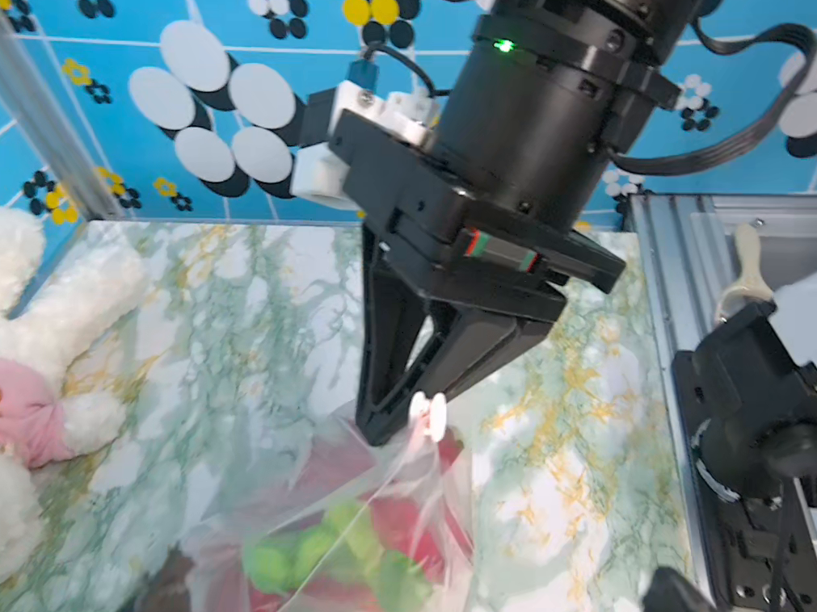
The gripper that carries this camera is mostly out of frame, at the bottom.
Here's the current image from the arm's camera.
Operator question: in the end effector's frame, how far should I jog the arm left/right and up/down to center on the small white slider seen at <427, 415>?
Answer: Right by 0.8 cm, down by 3.8 cm.
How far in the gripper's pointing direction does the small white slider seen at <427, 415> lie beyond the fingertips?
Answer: 9.3 cm.
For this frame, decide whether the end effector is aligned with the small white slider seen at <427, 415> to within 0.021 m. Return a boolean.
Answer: False
